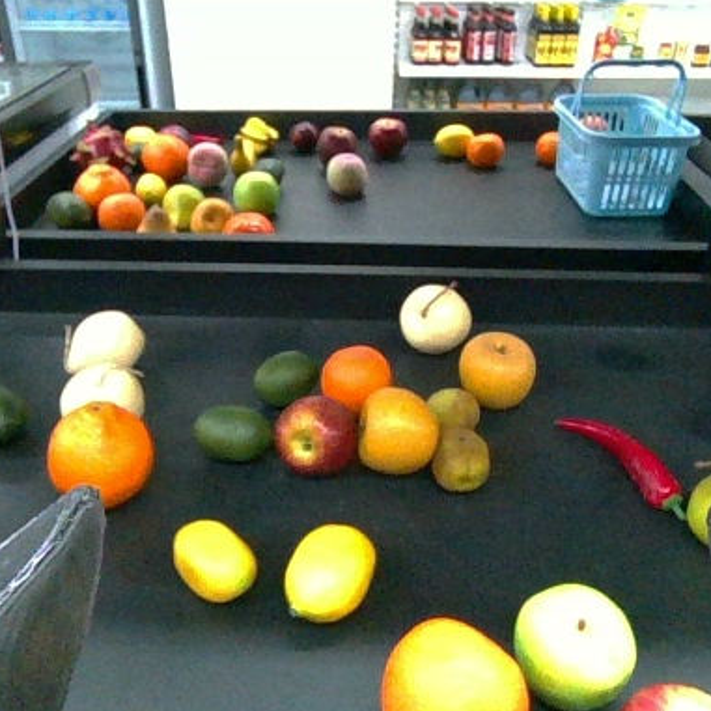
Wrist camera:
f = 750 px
Length of the straight line joining the green apple located at (577, 644) and the rounder lemon located at (213, 557)? No need to be exact.
Answer:
283 mm.
Please report the distance between the lens and the pointed lemon located at (331, 573). No need to be exact.
Answer:
578 mm.
Between the green apple located at (577, 644) and the black shelf located at (620, 368), which is at greater depth?
Answer:
The black shelf.
From this photo, how wide is the rounder lemon located at (213, 557)? No need to be exact.
Answer:
77 mm.
How much jaw opening does the pointed lemon located at (331, 573) require? No need to be exact.
Answer:
68 mm.
What is the distance between the camera and the red chilli located at (624, 458)? No need to be exact.
Answer:
745 mm.
